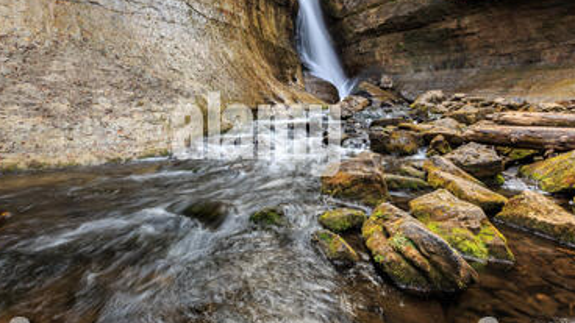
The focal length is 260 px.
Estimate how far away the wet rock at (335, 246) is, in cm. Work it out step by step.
Edge pixels: (316, 230), (352, 266)
True size: about 40.1 cm
Apparent size = sqrt((352 - 316)^2 + (266 - 230)^2) = 51 px
Depth = focal length * true size / apparent size = 260 * 40.1 / 51 = 204.4 cm
